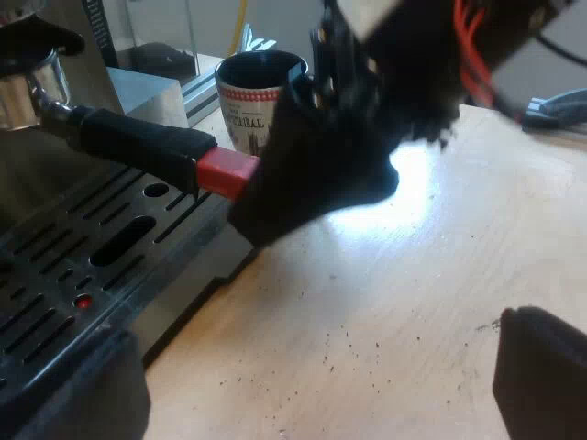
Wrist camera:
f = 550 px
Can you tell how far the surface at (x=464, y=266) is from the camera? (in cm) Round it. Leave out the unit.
43
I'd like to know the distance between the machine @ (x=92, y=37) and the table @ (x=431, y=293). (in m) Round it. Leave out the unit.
0.31
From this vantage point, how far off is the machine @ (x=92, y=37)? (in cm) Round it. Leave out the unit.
41
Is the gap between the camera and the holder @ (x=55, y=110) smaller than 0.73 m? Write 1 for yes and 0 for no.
1
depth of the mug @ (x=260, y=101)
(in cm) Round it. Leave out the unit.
45
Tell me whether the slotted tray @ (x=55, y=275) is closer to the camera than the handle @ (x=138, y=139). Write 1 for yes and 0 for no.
0
